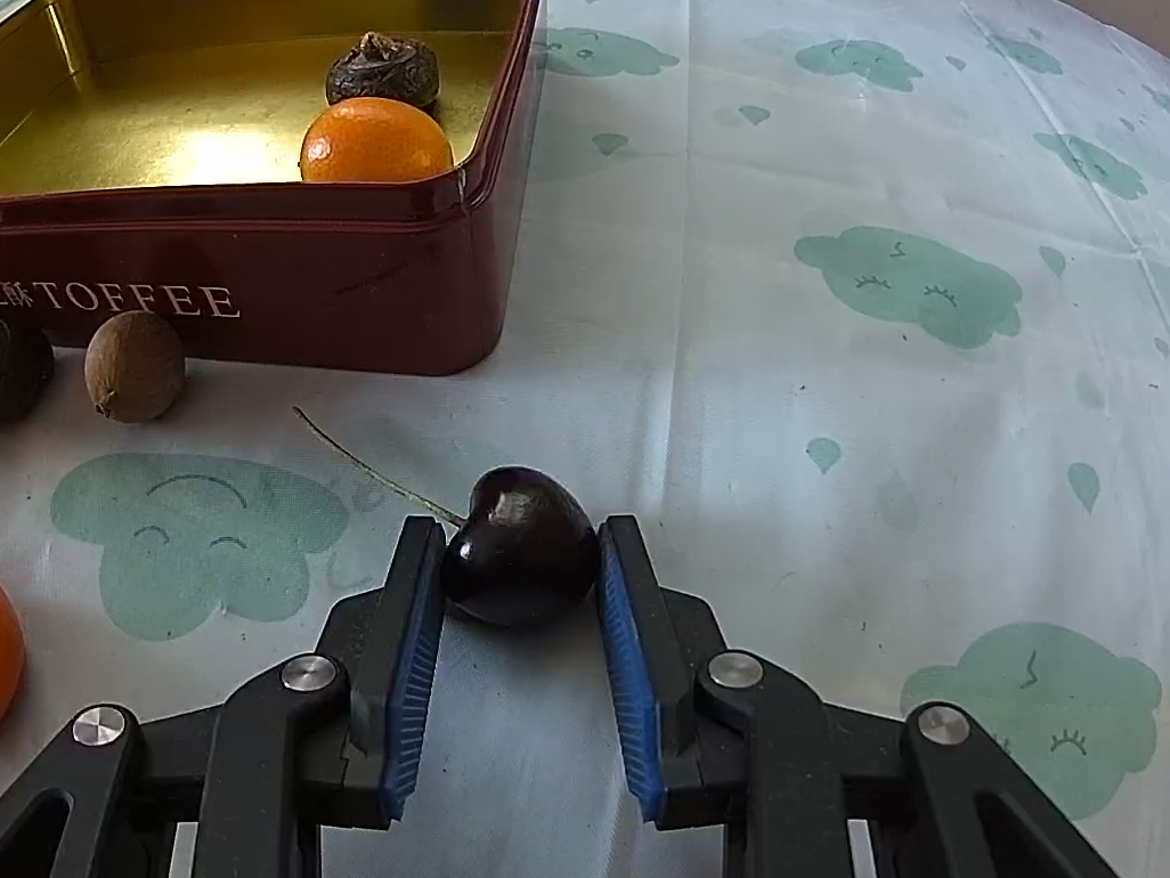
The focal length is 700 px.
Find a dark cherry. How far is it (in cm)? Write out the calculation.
Location: (521, 546)
Opposite edges: (494, 627), (556, 482)
Size in the image = √((556 − 494)² + (627 − 482)²) = 158 px
Real size ≈ 2.7 cm
Depth = focal length × real size / size in the image = 700 × 2.7 / 158 = 12.0 cm
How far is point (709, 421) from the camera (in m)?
0.148
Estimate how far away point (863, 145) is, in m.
0.220
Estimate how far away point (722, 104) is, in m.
0.233
